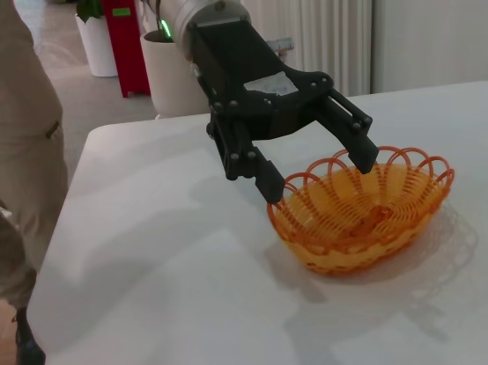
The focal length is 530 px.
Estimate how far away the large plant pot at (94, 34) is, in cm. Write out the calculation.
Actual span ≈ 33.9 cm
Edges: (90, 17), (106, 76)
Span in pixels = √((106 - 90)² + (76 - 17)²) = 61 px
Distance from the camera = focal length × actual span / span in pixels = 530 × 33.9 / 61 = 294.5 cm
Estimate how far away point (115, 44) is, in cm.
277.0
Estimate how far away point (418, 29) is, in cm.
145.9
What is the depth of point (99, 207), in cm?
52.5
